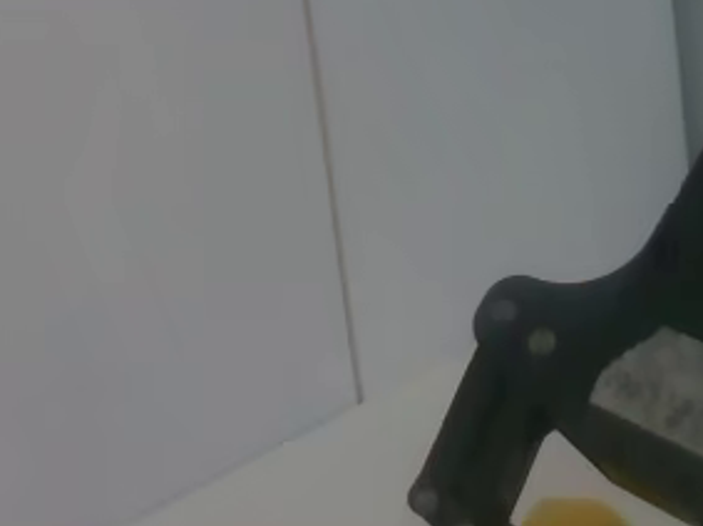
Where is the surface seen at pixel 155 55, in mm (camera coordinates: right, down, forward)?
(-83, -89, 638)

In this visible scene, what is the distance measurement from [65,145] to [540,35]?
371mm

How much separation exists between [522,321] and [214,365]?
1.194 ft

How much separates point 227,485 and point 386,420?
0.326 feet

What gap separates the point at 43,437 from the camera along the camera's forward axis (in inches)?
23.68

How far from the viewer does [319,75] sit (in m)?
0.728

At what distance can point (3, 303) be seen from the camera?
58.1 centimetres

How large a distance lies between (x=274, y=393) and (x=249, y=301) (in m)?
0.048

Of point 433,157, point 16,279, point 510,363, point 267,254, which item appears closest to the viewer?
point 510,363

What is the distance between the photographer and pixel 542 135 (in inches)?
35.16

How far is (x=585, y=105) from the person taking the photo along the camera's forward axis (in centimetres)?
92.8

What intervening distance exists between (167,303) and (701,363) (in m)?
0.371

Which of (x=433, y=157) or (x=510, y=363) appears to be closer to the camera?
(x=510, y=363)

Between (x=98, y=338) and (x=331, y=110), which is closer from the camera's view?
(x=98, y=338)

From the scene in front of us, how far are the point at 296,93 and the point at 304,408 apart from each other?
15.2 cm

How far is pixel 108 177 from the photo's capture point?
2.038 feet

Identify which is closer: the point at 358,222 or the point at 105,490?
the point at 105,490

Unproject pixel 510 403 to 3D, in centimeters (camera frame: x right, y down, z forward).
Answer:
(3.4, 3.0, 33.3)

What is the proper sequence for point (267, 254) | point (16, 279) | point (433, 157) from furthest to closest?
1. point (433, 157)
2. point (267, 254)
3. point (16, 279)

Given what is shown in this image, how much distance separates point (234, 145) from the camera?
0.682m

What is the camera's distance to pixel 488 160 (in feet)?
2.785

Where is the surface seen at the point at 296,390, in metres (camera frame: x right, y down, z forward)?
(-0.026, 0.061, 0.727)

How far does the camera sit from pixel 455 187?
0.824 m
